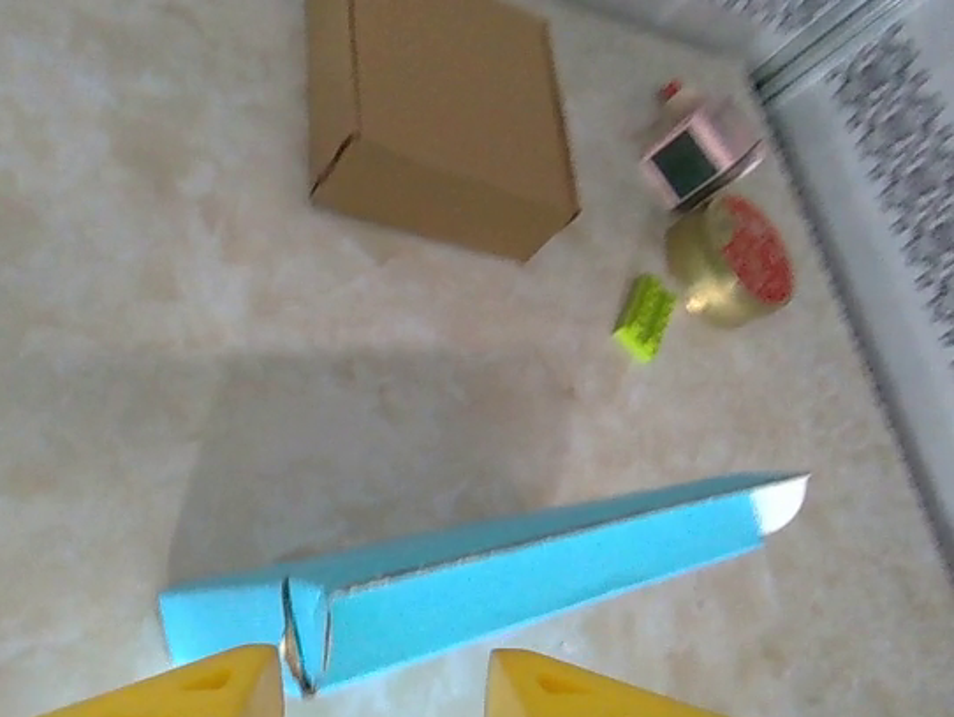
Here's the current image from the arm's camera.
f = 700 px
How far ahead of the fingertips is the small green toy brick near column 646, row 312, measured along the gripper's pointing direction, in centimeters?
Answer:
Roughly 39.2 cm.
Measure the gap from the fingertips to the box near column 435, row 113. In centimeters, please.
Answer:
34.5 cm from the fingertips.
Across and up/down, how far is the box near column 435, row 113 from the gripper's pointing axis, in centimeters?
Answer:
The in-plane displacement from the gripper axis to the box near column 435, row 113 amounts to 2.7 cm to the right and 6.1 cm up.
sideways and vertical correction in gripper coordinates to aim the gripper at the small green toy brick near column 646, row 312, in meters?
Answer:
It's 0.180 m to the right and 0.064 m down in the gripper's frame.
